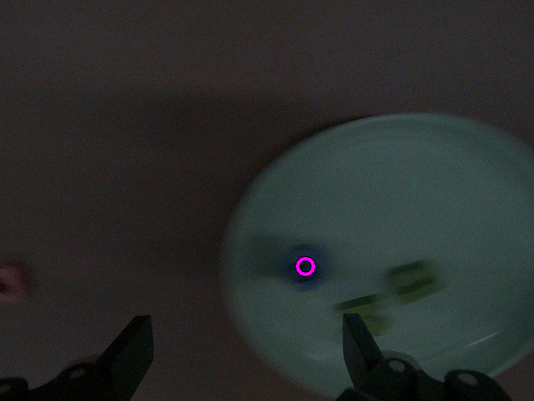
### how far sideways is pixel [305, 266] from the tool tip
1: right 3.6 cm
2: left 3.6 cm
1: right 3.6 cm

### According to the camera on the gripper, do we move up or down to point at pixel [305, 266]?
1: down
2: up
2: up

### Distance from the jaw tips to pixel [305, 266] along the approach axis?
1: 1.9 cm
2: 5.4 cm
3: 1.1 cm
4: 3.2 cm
2: 5.4 cm

